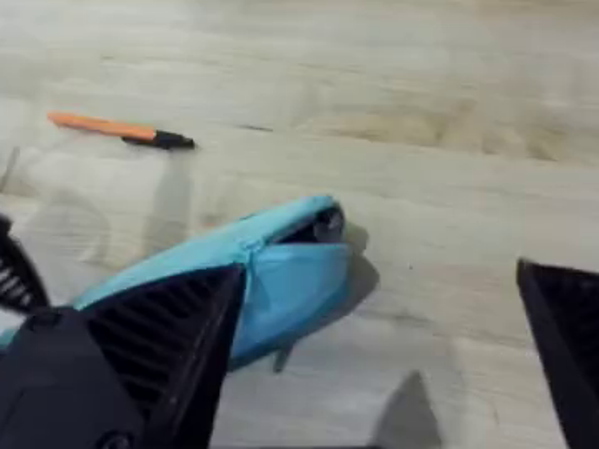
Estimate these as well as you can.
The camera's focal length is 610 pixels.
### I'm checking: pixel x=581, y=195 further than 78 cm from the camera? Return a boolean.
False

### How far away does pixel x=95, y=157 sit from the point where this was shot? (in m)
Around 0.536 m.

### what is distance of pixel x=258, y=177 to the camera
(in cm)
Around 48.1 cm.

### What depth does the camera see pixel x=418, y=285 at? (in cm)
Around 40.9 cm.

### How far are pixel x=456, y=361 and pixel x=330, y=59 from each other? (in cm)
Around 26.9 cm.

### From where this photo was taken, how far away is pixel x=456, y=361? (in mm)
Around 383 mm.

